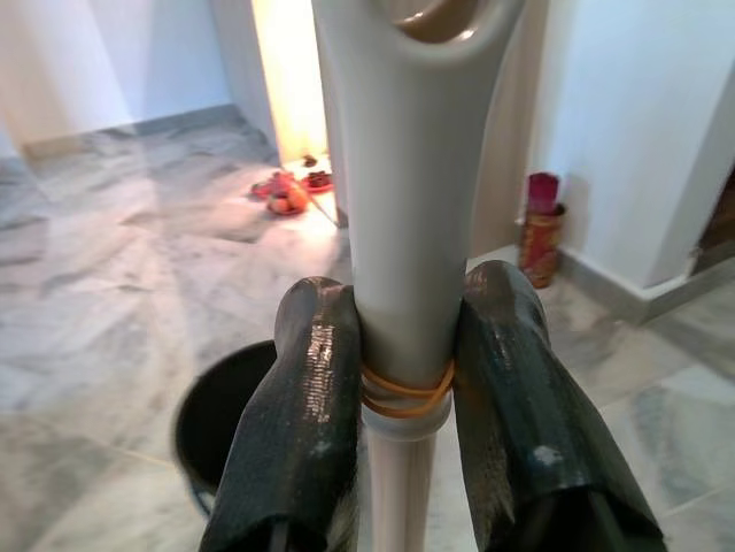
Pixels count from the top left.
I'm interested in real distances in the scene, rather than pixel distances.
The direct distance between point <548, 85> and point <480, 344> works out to 123.5cm.
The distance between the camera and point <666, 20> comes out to 86.5cm.
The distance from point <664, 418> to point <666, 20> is 75.4cm.
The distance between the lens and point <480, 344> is 7.4cm.
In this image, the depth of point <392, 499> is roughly 12.5cm.
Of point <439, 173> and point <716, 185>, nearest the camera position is point <439, 173>.
